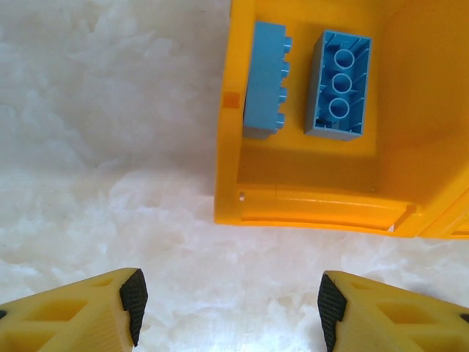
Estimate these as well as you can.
Compared with the jaws, the upturned blue brick at <338, 84> is off to the right.
